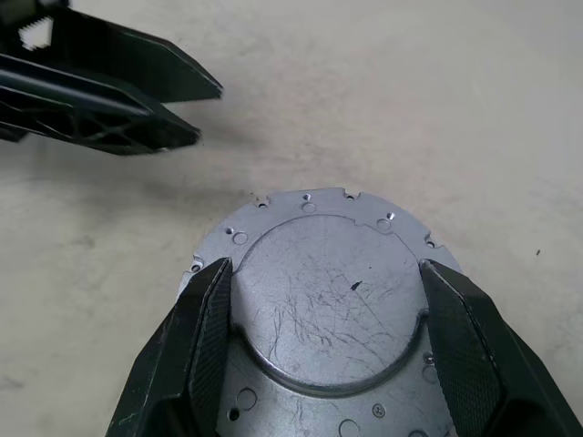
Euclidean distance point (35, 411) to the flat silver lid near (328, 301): 9 centimeters.
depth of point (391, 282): 10 centimeters.
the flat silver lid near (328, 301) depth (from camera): 10 centimeters.
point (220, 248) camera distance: 11 centimeters.
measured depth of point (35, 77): 10 centimeters.
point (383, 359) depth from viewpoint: 9 centimeters.
